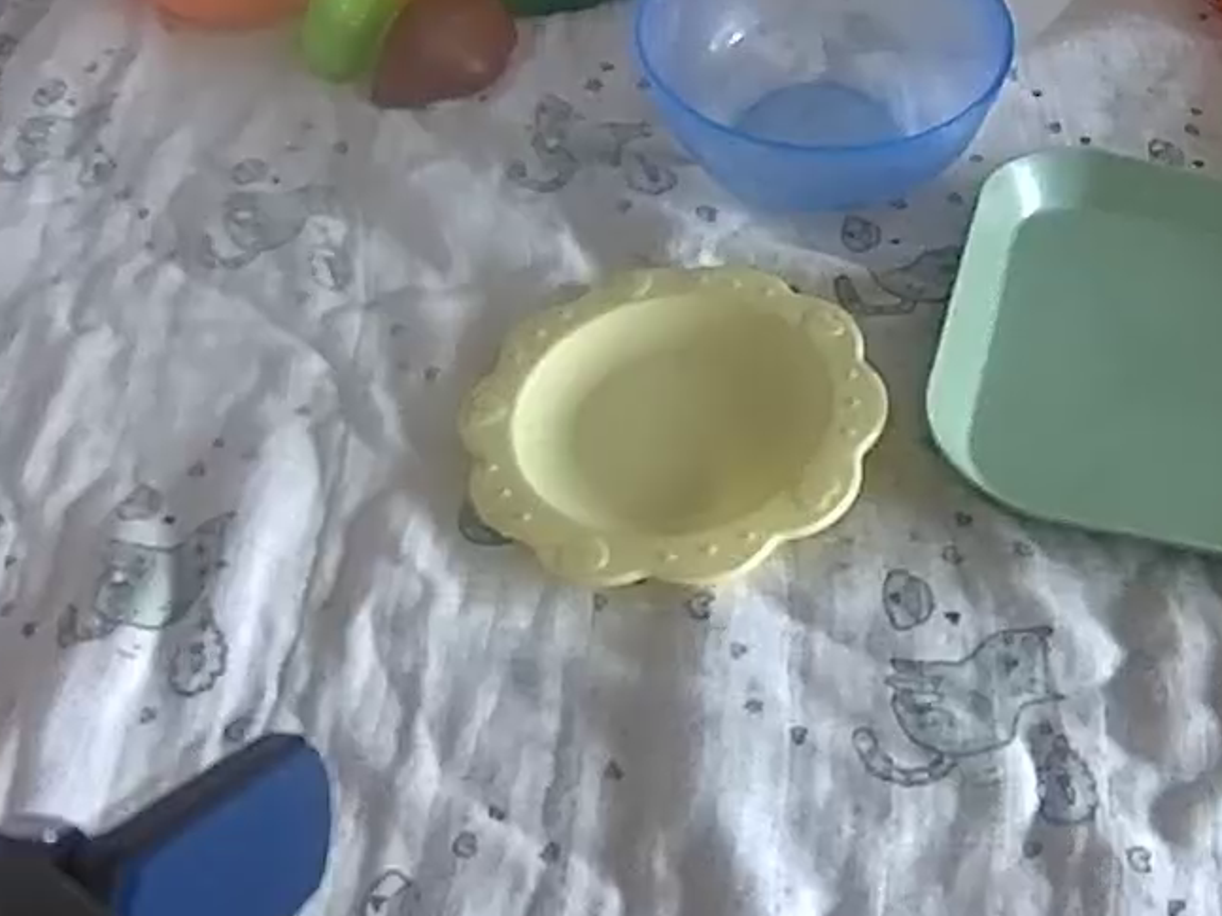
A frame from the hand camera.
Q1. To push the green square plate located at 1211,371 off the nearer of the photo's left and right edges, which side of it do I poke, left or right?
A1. Left

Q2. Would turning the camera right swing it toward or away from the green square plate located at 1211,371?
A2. Toward

